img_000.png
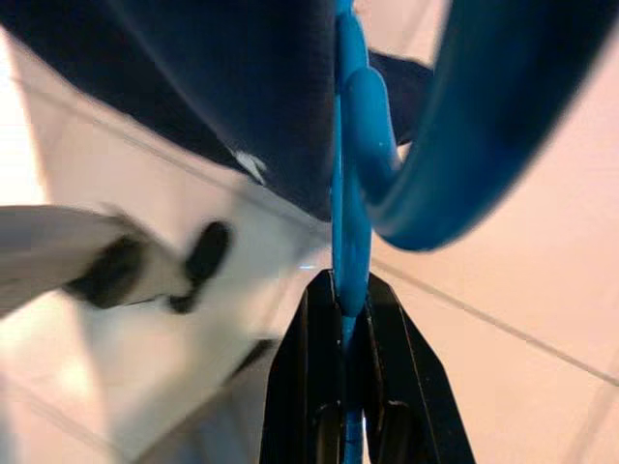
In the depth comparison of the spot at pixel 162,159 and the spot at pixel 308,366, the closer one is the spot at pixel 308,366.
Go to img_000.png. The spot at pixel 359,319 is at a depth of 83 mm.
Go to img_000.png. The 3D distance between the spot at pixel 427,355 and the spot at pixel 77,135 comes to 939 mm.
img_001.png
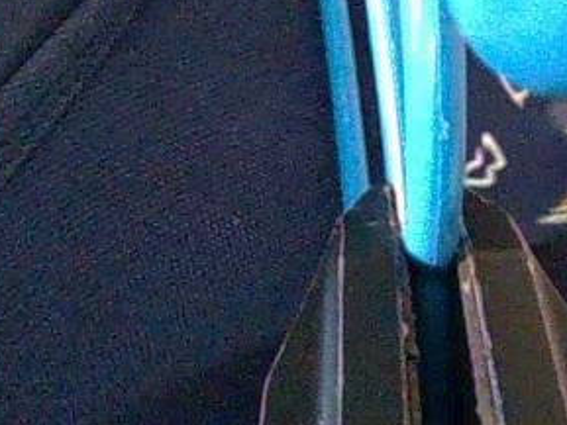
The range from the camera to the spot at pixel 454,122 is 72 mm.
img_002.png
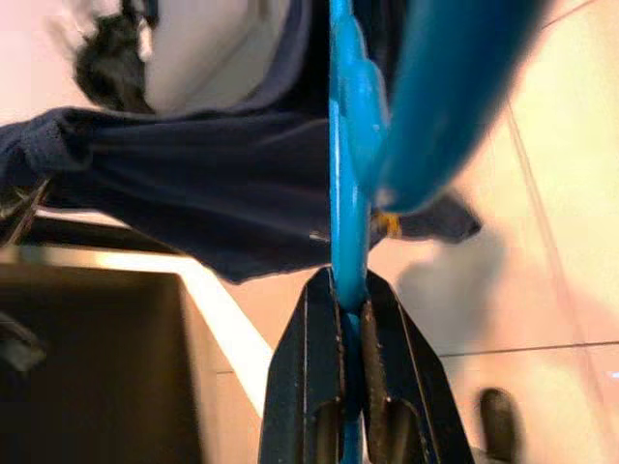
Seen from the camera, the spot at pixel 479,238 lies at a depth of 766 mm.
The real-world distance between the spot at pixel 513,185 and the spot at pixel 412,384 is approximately 775 mm.
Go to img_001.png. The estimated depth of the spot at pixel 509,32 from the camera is 59 mm.
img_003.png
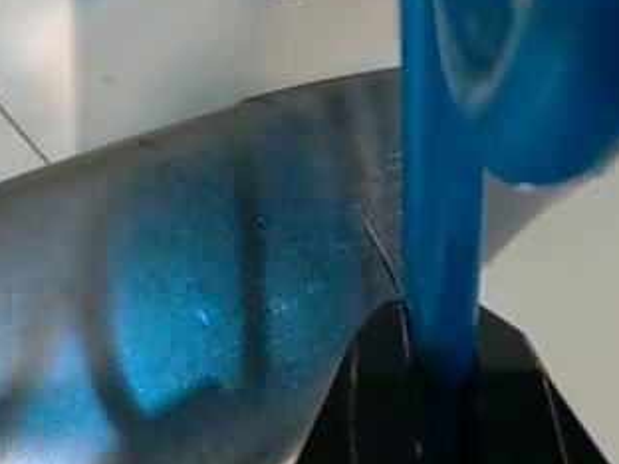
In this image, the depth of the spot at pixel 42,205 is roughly 149 mm.
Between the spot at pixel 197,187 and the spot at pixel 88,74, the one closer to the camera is the spot at pixel 197,187.
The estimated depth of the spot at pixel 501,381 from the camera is 84 mm.
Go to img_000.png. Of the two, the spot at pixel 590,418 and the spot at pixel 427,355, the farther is the spot at pixel 590,418.
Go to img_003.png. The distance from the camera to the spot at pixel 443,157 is 79 mm.
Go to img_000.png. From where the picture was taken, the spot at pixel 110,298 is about 404 mm away.
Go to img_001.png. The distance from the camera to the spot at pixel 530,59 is 59 mm.
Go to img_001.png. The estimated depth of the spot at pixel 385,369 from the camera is 73 mm.
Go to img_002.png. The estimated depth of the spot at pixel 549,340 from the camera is 663 mm.
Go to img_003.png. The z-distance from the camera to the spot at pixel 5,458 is 132 mm.
